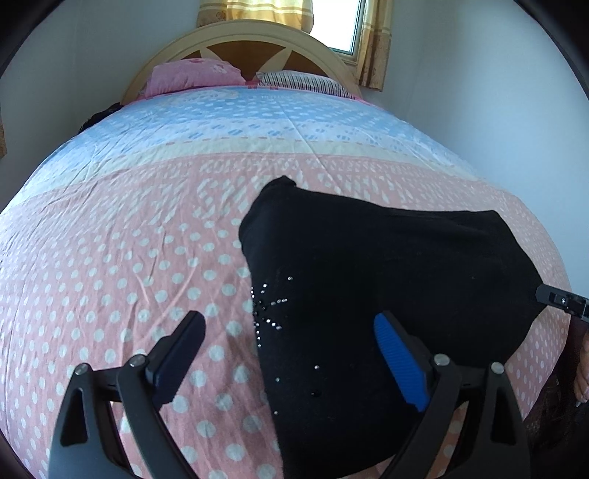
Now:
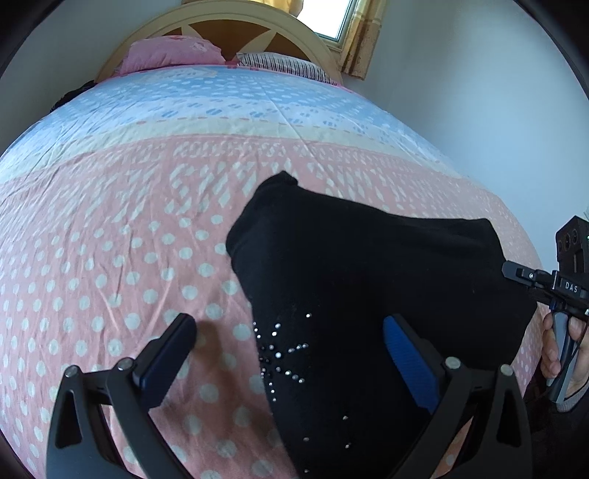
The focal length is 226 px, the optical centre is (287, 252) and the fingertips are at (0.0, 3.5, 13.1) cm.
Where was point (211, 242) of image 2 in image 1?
[230, 239]
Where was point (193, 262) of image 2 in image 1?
[214, 254]
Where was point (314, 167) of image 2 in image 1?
[323, 177]
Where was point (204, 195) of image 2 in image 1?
[226, 203]
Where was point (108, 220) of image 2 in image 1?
[144, 223]
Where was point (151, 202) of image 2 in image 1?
[181, 209]
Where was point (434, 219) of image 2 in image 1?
[436, 211]
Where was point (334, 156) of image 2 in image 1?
[344, 166]
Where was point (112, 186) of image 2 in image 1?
[147, 197]
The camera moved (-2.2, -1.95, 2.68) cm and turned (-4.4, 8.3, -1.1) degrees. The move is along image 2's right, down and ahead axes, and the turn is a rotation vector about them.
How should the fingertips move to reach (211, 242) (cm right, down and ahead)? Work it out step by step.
In image 1: (230, 239)
Lens distortion: small
Without the rotation = (230, 239) rotated by (4.4, -8.3, 1.1) degrees = (193, 219)
Shift in y = 219 - 242 = -23 px
Pixels from centre = 219 - 252 = -33 px
Depth = (focal length · move down - pixels from centre · move ahead) / shift = (226 · (-1.95) - (-33) · 2.68) / (-23) = (-440.7 - (-88.44)) / (-23) = -352.26 / (-23) = 15.3 cm
Right of the camera ≈ -5.4 cm
Down from the camera ≈ -0.7 cm
Offset = (right, down, depth) - fingertips = (-5.4, -0.7, 15.3) - (0.0, 3.5, 13.1) = (-5.4, -4.2, 2.2) cm
Would closing now pinch that exact spot? no
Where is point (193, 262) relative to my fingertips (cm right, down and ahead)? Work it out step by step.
In image 1: (214, 254)
Lens distortion: small
Without the rotation = (214, 254) rotated by (4.4, -8.3, 1.1) degrees = (176, 234)
Shift in y = 234 - 262 = -28 px
Pixels from centre = 234 - 252 = -18 px
Depth = (focal length · move down - pixels from centre · move ahead) / shift = (226 · (-1.95) - (-18) · 2.68) / (-28) = (-440.7 - (-48.24)) / (-28) = -392.46 / (-28) = 14.0 cm
Right of the camera ≈ -6.2 cm
Down from the camera ≈ 0.7 cm
Offset = (right, down, depth) - fingertips = (-6.2, 0.7, 14.0) - (0.0, 3.5, 13.1) = (-6.2, -2.8, 0.9) cm
Would closing now pinch that exact spot? no
